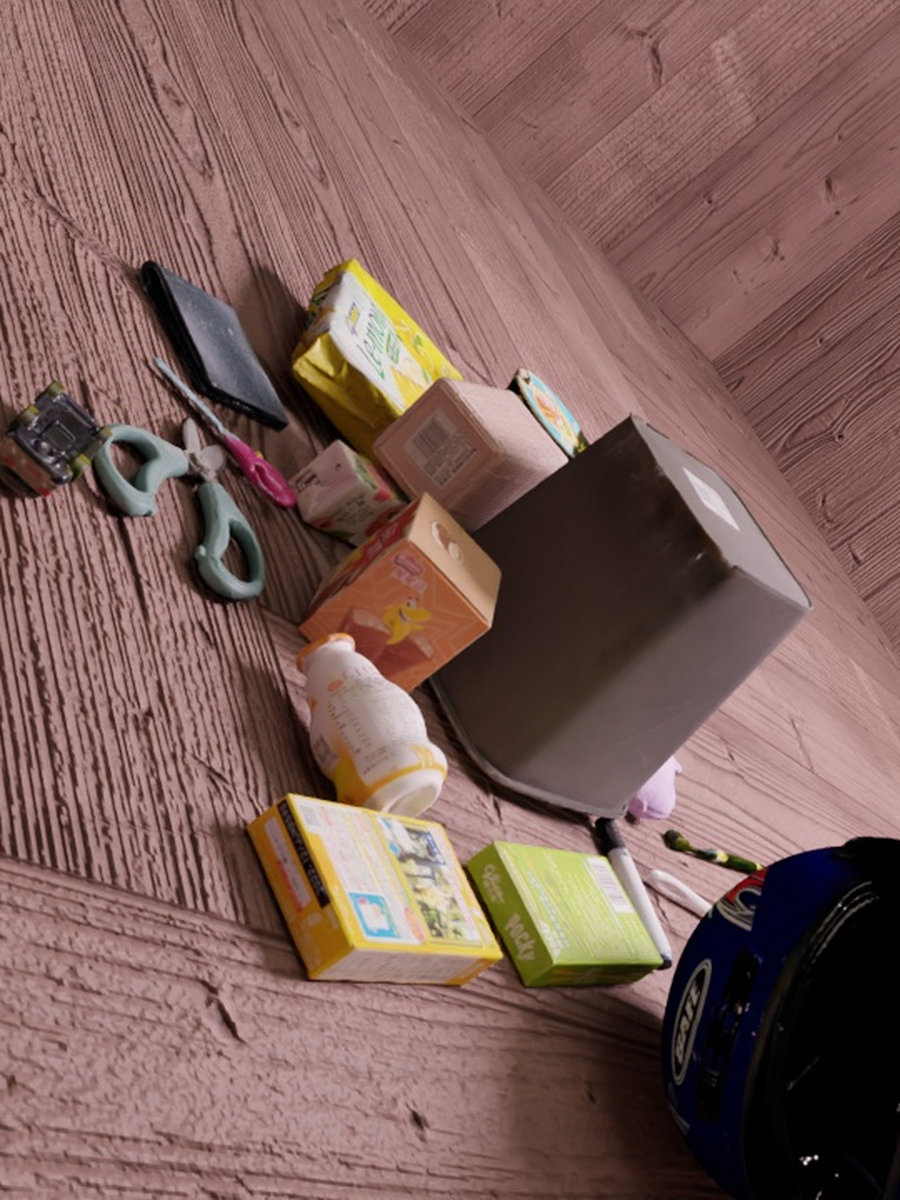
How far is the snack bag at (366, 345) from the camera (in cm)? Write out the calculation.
Edges: (314, 289), (413, 403)
Real span across the line of sight ≈ 12.5 cm
Apparent span = √((413 - 314)² + (403 - 289)²) = 151 px
Focal length ≈ 1530 px
Depth = focal length × real span / apparent span = 1530 × 12.5 / 151 = 126.7 cm
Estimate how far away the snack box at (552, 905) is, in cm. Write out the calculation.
Edges: (512, 842), (592, 987)
Real span across the line of sight ≈ 10.4 cm
Apparent span = √((592 - 512)² + (987 - 842)²) = 166 px
Depth = focal length × real span / apparent span = 1530 × 10.4 / 166 = 95.9 cm
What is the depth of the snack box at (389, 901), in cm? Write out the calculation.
Edges: (248, 824), (502, 957)
Real span across the line of sight ≈ 14.6 cm
Apparent span = √((502 - 248)² + (957 - 824)²) = 287 px
Depth = focal length × real span / apparent span = 1530 × 14.6 / 287 = 77.8 cm
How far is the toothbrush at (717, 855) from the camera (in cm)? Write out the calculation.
Edges: (661, 835), (754, 872)
Real span across the line of sight ≈ 8.6 cm
Apparent span = √((754 - 661)² + (872 - 835)²) = 100 px
Depth = focal length × real span / apparent span = 1530 × 8.6 / 100 = 131.6 cm
